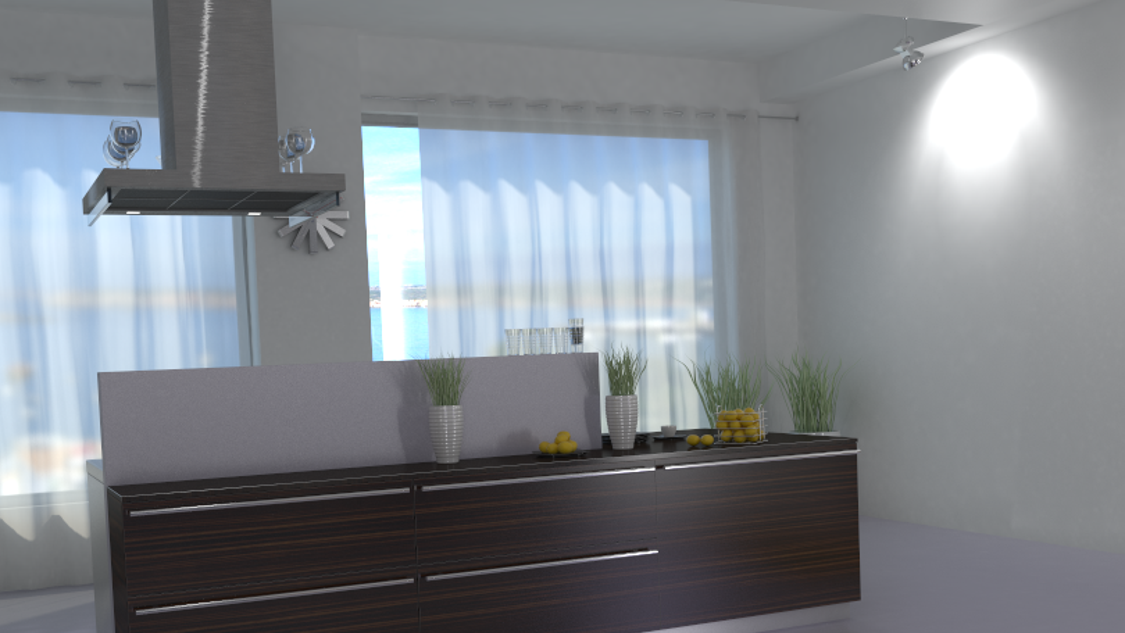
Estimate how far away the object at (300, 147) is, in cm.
535.9
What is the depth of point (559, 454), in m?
5.372
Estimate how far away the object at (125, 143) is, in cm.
502.3
